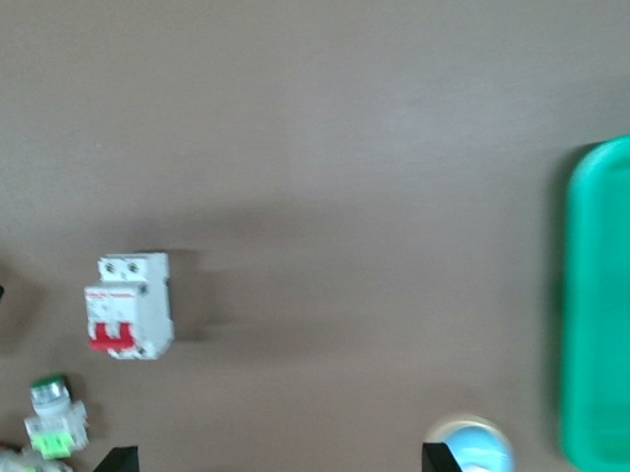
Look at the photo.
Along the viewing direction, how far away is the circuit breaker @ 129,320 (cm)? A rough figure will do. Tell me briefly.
The estimated depth of the circuit breaker @ 129,320 from the camera is 34 centimetres.
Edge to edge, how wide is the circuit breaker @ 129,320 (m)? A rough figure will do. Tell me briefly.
The width across the circuit breaker @ 129,320 works out to 0.06 metres.
